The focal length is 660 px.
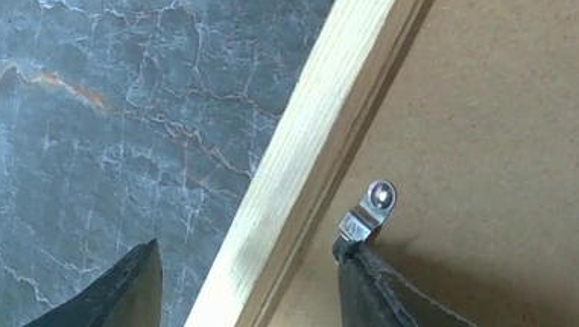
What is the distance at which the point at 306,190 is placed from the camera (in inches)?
6.17

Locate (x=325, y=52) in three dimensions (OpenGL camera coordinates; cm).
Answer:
(0.8, 2.5, -14.9)

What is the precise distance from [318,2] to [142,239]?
0.327 feet

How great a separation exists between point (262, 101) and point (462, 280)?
7.9 centimetres

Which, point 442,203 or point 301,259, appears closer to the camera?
point 442,203

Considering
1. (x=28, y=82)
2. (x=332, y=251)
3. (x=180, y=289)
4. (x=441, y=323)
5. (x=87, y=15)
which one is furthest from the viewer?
(x=28, y=82)

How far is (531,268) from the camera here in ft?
0.42

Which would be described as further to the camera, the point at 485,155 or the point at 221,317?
the point at 221,317

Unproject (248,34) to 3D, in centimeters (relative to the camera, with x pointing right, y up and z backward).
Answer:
(-1.2, 3.7, -19.2)

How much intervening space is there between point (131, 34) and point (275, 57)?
0.219ft

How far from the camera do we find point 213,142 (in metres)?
0.20

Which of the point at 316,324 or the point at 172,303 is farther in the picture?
the point at 172,303

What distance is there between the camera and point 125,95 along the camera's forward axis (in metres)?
0.23

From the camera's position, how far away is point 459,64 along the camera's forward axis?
0.14m

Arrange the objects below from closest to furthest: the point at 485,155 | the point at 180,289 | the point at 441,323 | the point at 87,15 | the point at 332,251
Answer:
the point at 441,323
the point at 485,155
the point at 332,251
the point at 180,289
the point at 87,15

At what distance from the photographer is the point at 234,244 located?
6.55 inches

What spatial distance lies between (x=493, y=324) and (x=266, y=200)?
5.9 cm

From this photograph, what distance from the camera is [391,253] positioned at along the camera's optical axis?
0.488 feet

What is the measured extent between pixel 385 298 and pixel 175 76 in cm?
12.7

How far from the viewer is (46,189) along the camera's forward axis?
0.848 ft

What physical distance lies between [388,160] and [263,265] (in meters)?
0.04

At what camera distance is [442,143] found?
141mm

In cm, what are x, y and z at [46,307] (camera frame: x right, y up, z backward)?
(-9.8, -5.8, -25.7)
